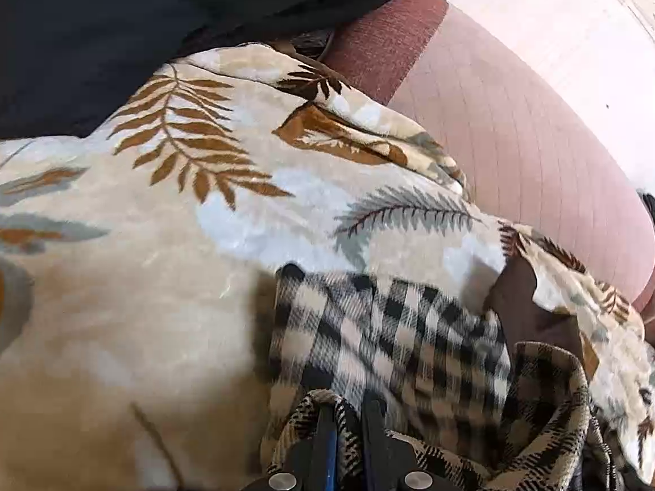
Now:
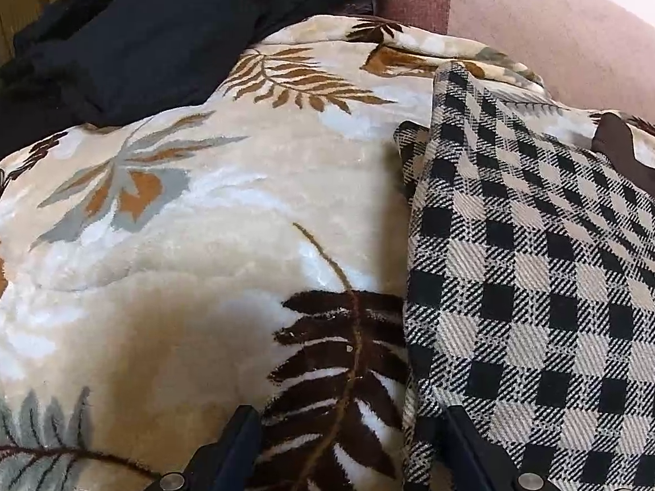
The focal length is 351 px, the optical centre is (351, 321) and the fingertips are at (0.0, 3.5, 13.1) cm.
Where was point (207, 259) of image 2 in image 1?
[38, 458]
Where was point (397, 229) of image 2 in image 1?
[244, 408]
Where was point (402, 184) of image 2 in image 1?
[266, 353]
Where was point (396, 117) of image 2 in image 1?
[285, 223]
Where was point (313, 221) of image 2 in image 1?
[152, 395]
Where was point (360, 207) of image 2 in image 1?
[207, 372]
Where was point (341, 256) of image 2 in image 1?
[178, 446]
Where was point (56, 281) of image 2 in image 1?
out of view
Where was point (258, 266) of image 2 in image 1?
[93, 473]
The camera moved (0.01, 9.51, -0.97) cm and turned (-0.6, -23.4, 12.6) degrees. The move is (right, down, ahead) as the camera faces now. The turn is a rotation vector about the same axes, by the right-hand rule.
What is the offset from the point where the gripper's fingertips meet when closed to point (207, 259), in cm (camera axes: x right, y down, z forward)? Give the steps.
Same point in image 1: (38, 458)
Lens distortion: too large to triangulate
Depth by eye ~ 14.2 cm
Right of the camera ~ -6.2 cm
Down from the camera ~ -2.7 cm
Offset = (right, down, depth) - fingertips = (-6.2, -2.7, 14.2) - (0.0, 3.5, 13.1) = (-6.2, -6.2, 1.1) cm
Is that point where the fingertips would close? no
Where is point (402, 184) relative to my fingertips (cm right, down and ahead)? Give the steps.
Same point in image 1: (266, 353)
Lens distortion: small
Without the rotation = (266, 353) rotated by (0.6, 23.4, -12.6) degrees = (419, 351)
Disparity in y = 351 - 184 = 167 px
Pixels from centre = 351 - 321 = 30 px
Depth = (focal length * move down - pixels from centre * move ahead) / disparity = (351 * 9.51 - 30 * (-0.97)) / 167 = (3338.01 - (-29.1)) / 167 = 3367.11 / 167 = 20.2 cm
Right of the camera ~ 3.2 cm
Down from the camera ~ -8.3 cm
Offset = (right, down, depth) - fingertips = (3.2, -8.3, 20.2) - (0.0, 3.5, 13.1) = (3.2, -11.8, 7.1) cm
Is that point where the fingertips would close? no
